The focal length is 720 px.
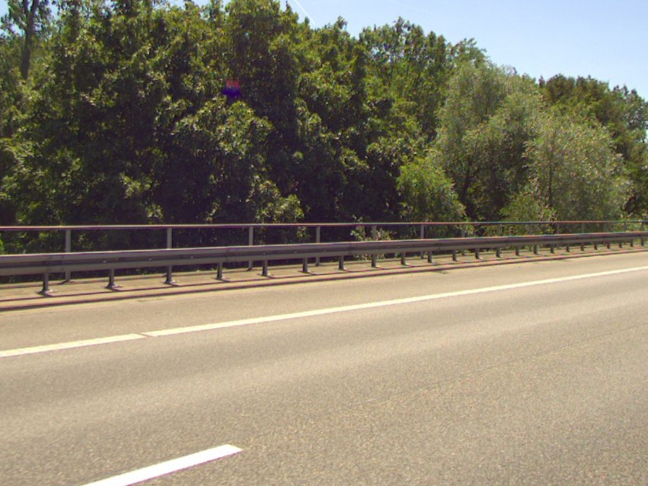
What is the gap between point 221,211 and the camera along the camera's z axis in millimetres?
20260

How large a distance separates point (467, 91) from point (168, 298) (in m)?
37.3

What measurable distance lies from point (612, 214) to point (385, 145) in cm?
1758

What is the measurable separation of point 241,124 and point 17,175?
732 centimetres

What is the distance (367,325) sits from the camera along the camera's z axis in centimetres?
952

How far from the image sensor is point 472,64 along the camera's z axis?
45.6 metres

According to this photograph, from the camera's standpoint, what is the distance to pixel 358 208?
25.9 meters

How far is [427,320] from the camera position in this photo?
10238 millimetres

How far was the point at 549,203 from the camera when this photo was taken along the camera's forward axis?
34801 mm

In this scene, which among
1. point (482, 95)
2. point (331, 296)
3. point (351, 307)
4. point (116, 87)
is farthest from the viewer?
point (482, 95)

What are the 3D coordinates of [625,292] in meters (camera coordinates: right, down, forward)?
(5.45, 0.86, 14.27)

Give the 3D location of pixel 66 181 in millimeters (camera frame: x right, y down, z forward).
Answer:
(-8433, -1933, 22541)

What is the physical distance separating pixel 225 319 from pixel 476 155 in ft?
129

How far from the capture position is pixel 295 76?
2489 cm

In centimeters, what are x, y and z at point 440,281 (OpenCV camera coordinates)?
(241, 77, 1591)

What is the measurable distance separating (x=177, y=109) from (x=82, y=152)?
9.55 ft

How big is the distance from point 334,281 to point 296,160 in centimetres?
903

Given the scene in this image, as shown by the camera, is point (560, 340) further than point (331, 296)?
No

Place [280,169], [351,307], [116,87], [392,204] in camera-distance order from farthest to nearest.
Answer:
1. [392,204]
2. [280,169]
3. [116,87]
4. [351,307]

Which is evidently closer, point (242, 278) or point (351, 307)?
point (351, 307)

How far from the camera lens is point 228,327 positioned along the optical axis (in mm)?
9240

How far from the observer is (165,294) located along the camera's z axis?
40.2ft

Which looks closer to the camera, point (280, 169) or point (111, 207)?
point (111, 207)
